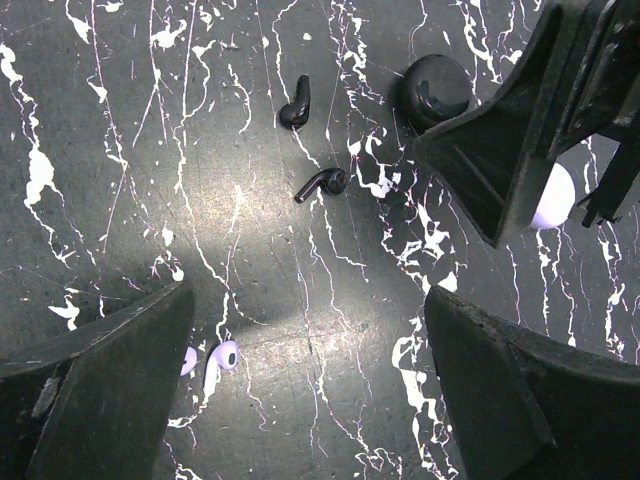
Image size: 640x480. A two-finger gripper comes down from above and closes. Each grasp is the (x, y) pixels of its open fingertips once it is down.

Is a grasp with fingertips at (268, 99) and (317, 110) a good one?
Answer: Yes

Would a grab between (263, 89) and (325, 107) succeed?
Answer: Yes

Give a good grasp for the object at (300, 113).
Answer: [[262, 93], [323, 106]]

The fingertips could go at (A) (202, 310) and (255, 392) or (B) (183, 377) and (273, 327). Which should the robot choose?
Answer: A

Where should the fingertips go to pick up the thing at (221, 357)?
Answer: [[199, 334], [240, 383]]

